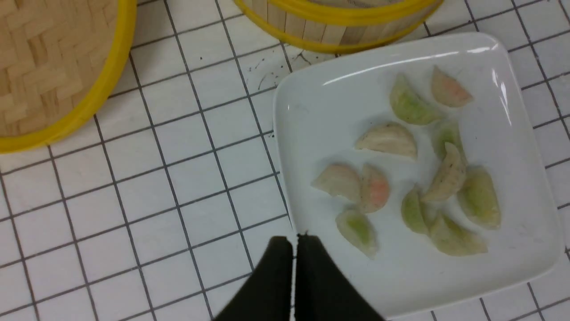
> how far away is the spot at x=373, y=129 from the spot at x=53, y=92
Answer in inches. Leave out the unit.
11.4
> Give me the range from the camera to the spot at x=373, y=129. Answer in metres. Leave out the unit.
0.375
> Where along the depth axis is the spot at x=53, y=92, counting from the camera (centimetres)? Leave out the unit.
35.5
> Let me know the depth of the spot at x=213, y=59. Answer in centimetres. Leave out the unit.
39.1
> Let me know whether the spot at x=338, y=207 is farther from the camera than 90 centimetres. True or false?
false
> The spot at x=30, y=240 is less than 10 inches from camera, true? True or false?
false
